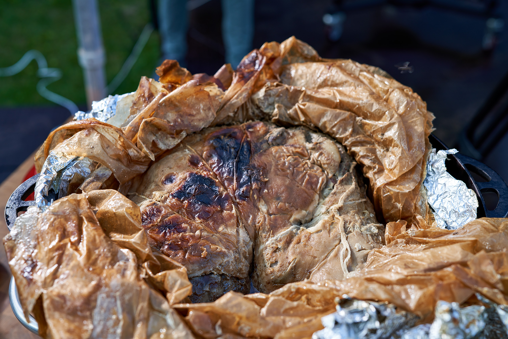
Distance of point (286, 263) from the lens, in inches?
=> It's 21.8 inches away.
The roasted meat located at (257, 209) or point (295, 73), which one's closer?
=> The roasted meat located at (257, 209), it seems.
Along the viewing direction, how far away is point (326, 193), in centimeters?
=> Around 60.1 centimeters.
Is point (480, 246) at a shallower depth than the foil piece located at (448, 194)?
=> yes
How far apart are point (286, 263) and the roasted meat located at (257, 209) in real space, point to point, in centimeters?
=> Somewhere around 6.0 centimeters.
